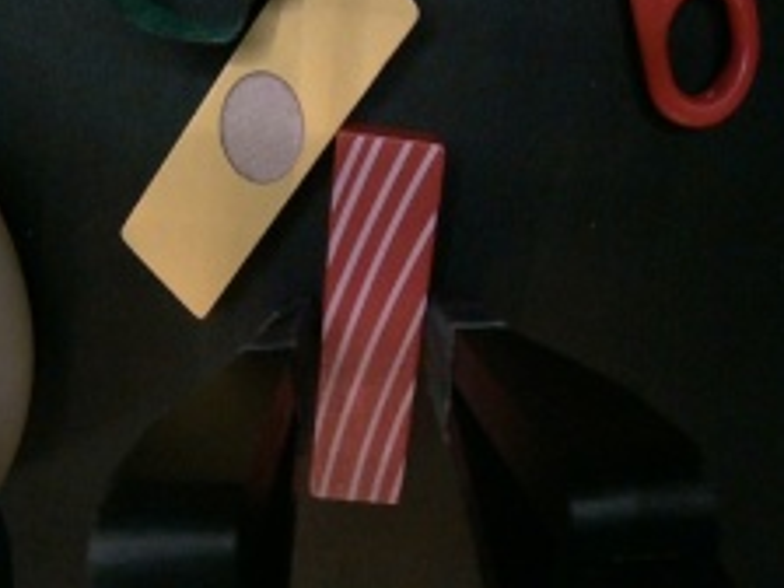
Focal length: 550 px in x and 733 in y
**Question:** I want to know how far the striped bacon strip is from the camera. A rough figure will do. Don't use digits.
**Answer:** thirteen centimetres

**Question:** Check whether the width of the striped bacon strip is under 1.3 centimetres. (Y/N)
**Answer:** N

